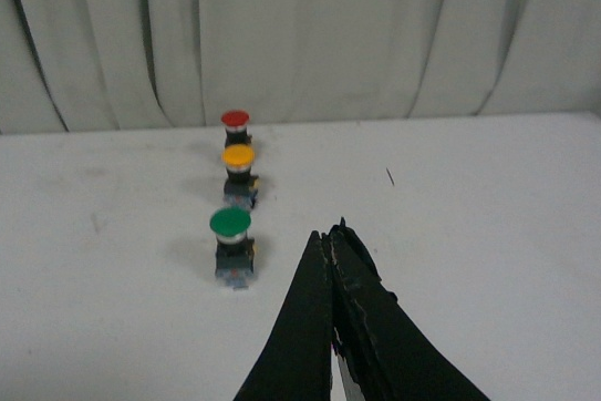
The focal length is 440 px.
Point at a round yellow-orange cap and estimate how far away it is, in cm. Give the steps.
Position in the image: (238, 156)
Edge pixels: (223, 156), (254, 156)
Apparent size = 254 - 223 = 31 px
Actual size ≈ 3.5 cm
Distance = focal length × actual size / apparent size = 440 × 3.5 / 31 = 49.7 cm
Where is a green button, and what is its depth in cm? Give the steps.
Position in the image: (228, 223)
Edge pixels: (210, 222), (249, 222)
Apparent size = 249 - 210 = 39 px
Actual size ≈ 3.5 cm
Distance = focal length × actual size / apparent size = 440 × 3.5 / 39 = 39.5 cm
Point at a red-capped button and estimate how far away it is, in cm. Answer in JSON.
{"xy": [238, 117], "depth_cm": 58.5}
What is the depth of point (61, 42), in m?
0.620
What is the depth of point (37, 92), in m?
0.666
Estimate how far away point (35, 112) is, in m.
0.688
